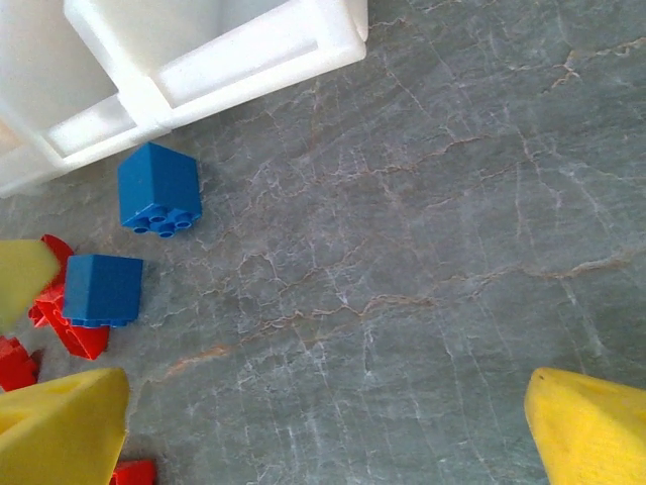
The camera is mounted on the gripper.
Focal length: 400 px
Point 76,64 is 3.1cm above the table.
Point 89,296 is 3.2cm above the table.
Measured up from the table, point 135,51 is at 5.5cm.
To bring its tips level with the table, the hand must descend 6.4cm.
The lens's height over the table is 14.6cm.
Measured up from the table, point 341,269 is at 0.0cm.
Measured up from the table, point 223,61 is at 4.1cm.
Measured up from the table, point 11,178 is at 3.6cm.
